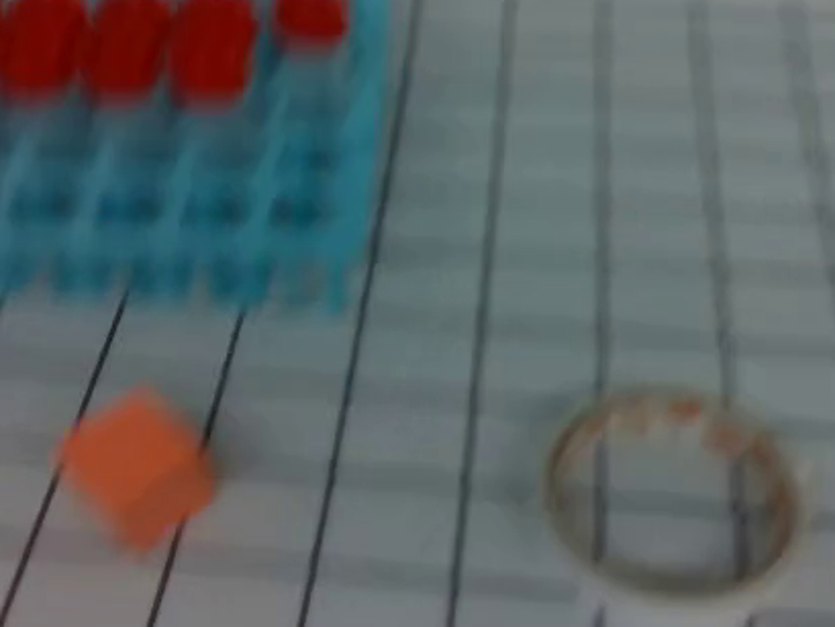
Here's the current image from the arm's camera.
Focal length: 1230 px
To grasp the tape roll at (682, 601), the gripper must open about 9cm.
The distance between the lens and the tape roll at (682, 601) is 40cm.
